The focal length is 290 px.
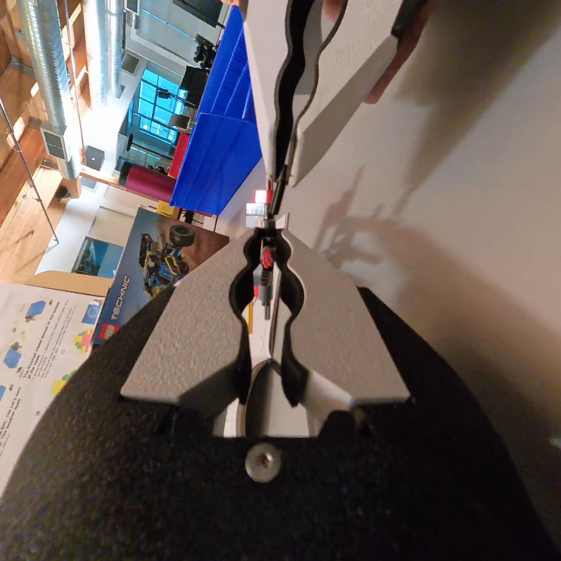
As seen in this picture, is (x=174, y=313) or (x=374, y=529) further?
(x=174, y=313)

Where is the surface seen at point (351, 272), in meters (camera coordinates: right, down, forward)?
(0.041, -0.006, 0.175)

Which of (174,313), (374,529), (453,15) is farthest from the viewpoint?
(453,15)

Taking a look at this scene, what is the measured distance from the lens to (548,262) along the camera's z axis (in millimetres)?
94

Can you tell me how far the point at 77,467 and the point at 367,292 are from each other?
8.4 centimetres

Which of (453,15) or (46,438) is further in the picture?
(453,15)

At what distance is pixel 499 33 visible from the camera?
126mm

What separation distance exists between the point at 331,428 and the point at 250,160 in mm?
435

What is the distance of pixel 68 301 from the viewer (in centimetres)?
47.0

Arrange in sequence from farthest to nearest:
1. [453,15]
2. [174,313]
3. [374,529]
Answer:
[453,15] → [174,313] → [374,529]

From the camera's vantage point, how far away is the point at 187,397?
0.065 m

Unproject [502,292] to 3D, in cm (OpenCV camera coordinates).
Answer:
(7.5, 0.4, 10.3)

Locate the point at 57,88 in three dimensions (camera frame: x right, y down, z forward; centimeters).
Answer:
(-314.3, -270.4, 373.3)

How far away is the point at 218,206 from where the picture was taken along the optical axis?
57.6 centimetres

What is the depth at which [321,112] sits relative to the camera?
0.364 feet

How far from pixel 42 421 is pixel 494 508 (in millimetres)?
86

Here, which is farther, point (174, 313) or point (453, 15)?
point (453, 15)

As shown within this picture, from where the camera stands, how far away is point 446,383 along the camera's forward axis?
0.071 m

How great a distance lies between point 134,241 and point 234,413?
0.283 meters

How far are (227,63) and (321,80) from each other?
510mm

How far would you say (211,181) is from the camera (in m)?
0.491

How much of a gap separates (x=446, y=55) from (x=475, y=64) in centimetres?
2.5

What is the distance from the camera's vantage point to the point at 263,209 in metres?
0.163
